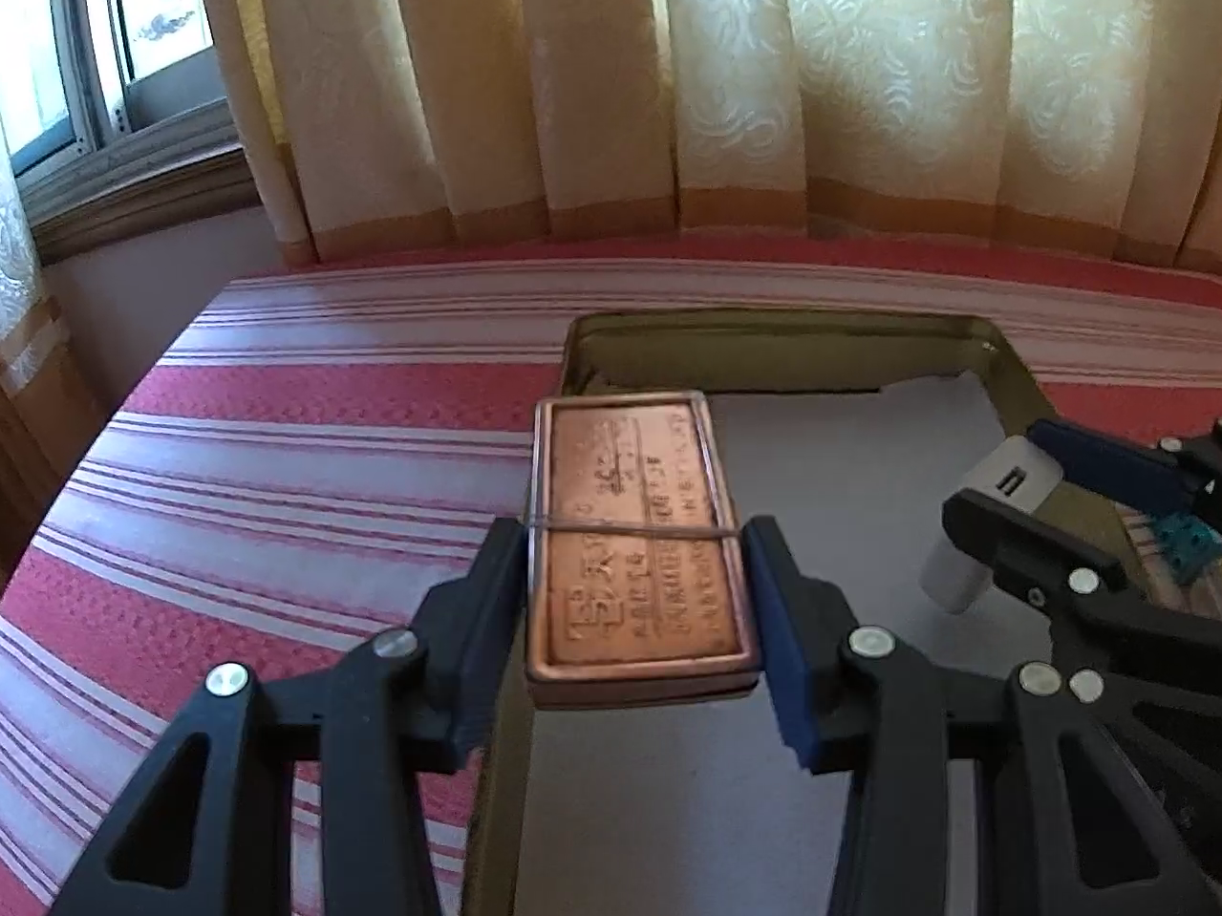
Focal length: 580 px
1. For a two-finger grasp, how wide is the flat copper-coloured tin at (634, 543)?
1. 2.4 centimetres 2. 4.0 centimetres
2. 4.0 centimetres
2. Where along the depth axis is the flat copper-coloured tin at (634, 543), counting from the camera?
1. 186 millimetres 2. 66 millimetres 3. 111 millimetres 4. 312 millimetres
3. 111 millimetres
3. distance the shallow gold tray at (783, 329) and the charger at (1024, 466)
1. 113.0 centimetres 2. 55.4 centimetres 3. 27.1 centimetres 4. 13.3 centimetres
4. 13.3 centimetres
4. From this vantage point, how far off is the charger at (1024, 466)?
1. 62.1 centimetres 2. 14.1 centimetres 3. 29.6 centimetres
2. 14.1 centimetres
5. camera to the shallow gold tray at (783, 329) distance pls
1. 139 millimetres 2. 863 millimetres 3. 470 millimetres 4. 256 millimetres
4. 256 millimetres
